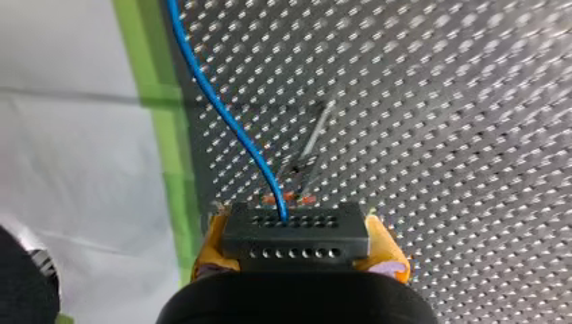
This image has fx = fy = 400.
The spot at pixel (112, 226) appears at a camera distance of 22.6 inches.
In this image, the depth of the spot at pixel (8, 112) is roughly 20.1 inches.
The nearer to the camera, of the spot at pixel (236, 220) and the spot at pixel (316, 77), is the spot at pixel (236, 220).
